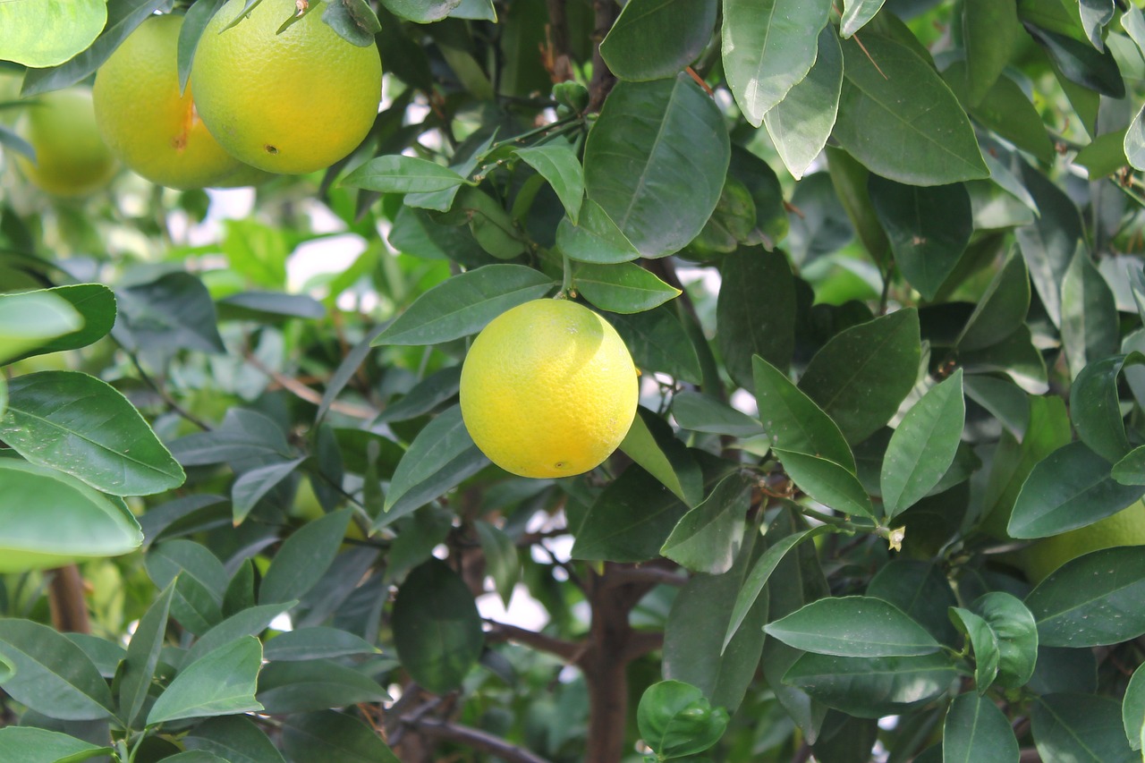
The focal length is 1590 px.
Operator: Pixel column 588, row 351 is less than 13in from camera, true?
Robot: no
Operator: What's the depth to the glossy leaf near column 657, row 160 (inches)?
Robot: 27.6in
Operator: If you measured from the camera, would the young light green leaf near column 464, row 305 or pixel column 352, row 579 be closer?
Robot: the young light green leaf near column 464, row 305
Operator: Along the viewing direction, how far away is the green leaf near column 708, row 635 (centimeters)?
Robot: 74.2cm
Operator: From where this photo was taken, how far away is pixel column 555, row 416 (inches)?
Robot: 25.1in
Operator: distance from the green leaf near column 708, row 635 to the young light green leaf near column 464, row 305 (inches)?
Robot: 7.8in
